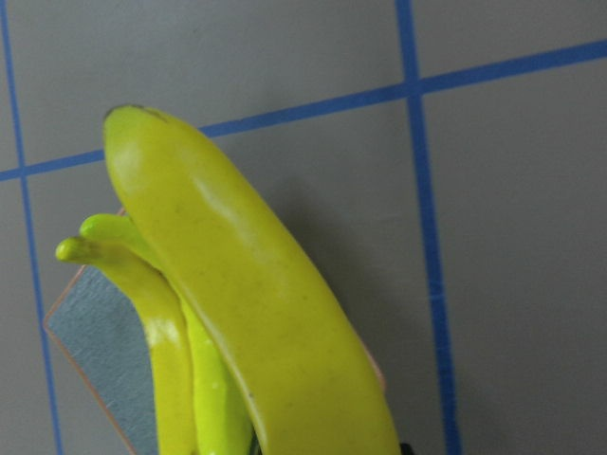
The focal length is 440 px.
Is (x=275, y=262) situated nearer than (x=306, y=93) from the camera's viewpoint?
Yes

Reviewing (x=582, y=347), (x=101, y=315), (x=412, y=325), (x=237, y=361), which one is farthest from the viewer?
(x=101, y=315)

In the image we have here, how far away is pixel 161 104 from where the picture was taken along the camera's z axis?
0.375m

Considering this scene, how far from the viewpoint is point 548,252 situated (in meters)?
0.262

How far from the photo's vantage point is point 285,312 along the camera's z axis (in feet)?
0.405

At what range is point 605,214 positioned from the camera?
0.249 m

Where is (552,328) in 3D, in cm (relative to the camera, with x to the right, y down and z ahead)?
(15.0, 6.0, 26.4)

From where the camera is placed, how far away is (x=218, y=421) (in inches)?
11.23

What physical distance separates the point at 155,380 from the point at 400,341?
0.580 ft

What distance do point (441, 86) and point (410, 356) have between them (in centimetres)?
18.0

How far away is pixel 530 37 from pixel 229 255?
0.236 meters

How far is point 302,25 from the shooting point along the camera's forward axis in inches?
12.47

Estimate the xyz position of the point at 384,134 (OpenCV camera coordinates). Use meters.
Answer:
(0.055, -0.064, 0.298)

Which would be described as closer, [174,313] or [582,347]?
[582,347]

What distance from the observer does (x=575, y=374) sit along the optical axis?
261mm

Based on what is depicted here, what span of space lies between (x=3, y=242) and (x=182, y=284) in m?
0.463

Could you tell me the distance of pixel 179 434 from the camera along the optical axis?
302 mm

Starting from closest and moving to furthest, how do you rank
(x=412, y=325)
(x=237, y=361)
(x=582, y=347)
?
1. (x=237, y=361)
2. (x=582, y=347)
3. (x=412, y=325)

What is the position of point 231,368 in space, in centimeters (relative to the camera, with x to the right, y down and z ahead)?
(-2.0, 3.9, 12.4)

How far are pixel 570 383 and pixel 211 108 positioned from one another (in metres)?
0.314

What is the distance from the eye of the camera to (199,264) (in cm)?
12.7

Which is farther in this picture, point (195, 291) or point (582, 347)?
point (582, 347)

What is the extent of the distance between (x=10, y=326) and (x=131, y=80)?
316 millimetres
